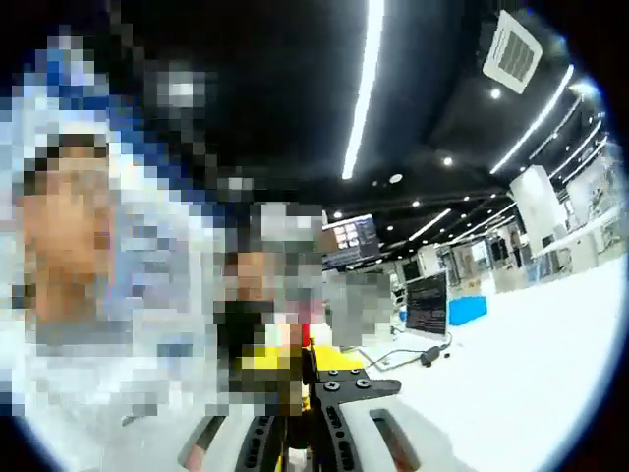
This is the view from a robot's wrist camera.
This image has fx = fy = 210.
point (341, 115) vs point (426, 358) farther	Point (341, 115).
deeper of point (426, 309) and point (266, 101)	Point (266, 101).
real distance point (341, 115) to point (281, 109)	0.75 m.
point (281, 109) camera range	2.05 m.
point (328, 96) z-depth	1.93 m.
point (350, 242) distance to camera	1.69 m.
